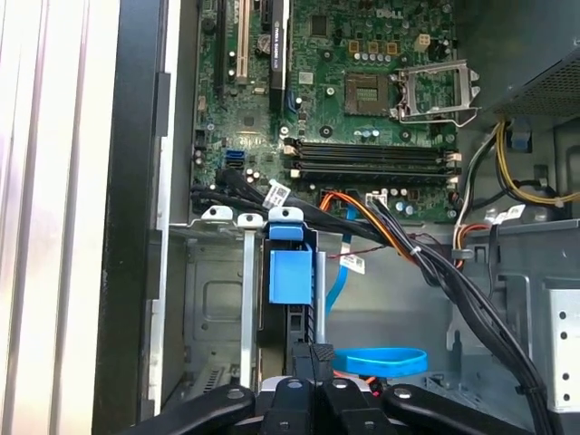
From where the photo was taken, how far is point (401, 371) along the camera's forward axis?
0.557 feet

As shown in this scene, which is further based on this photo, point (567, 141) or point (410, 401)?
point (567, 141)

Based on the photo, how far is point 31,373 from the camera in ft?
1.025

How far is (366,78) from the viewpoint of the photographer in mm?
338

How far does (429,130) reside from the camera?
0.339 meters

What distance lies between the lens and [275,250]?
0.591ft

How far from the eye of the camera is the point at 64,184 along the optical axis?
33.0 centimetres

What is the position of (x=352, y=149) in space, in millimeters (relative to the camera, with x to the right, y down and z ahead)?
(57, -66, 324)

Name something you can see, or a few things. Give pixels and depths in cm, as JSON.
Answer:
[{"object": "drive cage", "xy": [227, 299], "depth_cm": 32.7}, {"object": "disk", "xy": [288, 272], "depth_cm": 17.9}, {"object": "motherboard", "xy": [363, 100], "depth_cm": 33.7}]

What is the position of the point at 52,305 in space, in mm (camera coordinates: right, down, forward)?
(-212, 75, 319)

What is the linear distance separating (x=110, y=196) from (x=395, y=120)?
0.876 ft

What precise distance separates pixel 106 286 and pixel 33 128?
0.266 m

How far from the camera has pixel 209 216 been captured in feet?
0.581

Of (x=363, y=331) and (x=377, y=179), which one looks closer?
(x=377, y=179)

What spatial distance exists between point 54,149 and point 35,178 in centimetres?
3.1

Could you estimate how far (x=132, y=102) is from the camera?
165mm

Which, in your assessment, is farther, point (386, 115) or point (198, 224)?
point (386, 115)

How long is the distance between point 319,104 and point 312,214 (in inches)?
5.12
